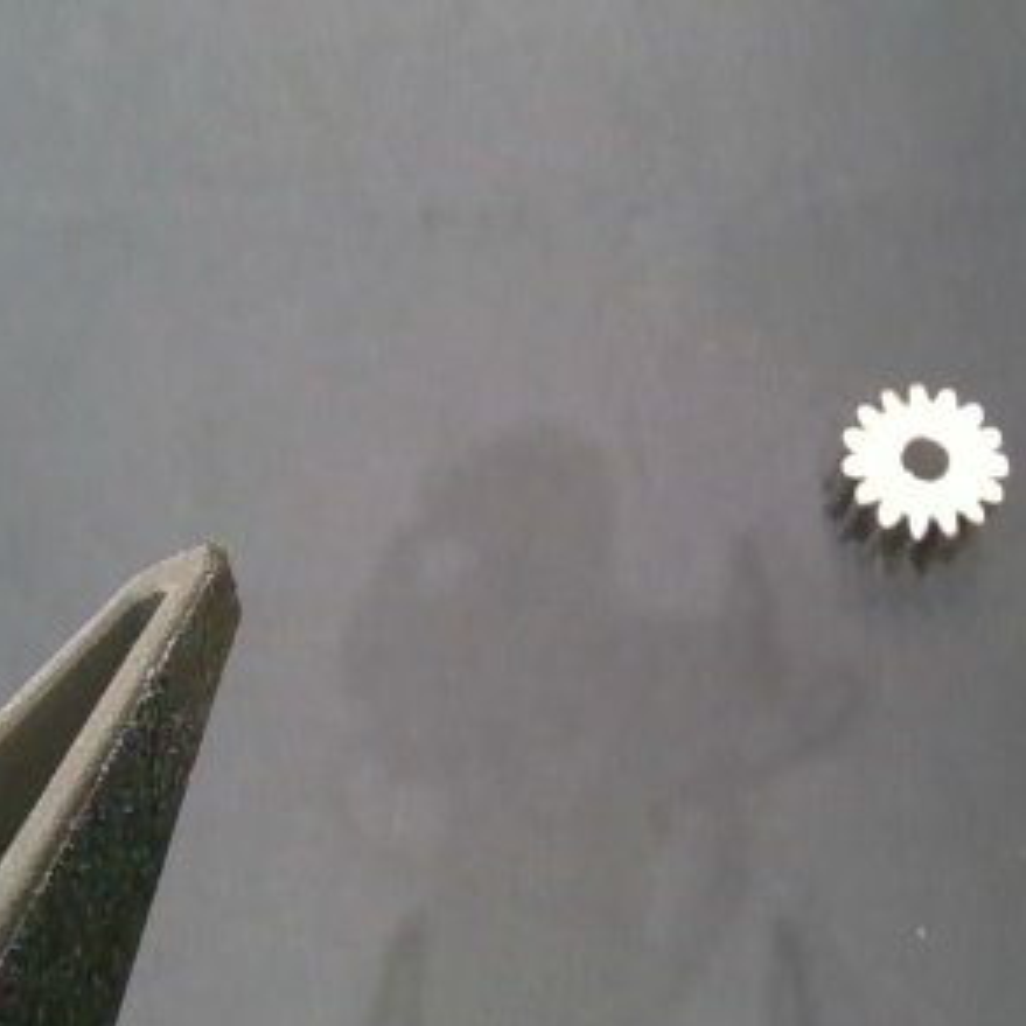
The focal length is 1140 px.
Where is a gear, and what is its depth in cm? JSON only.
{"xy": [915, 477], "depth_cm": 35.6}
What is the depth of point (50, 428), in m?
0.379
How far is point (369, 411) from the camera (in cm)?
38.4
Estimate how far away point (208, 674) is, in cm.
11.8
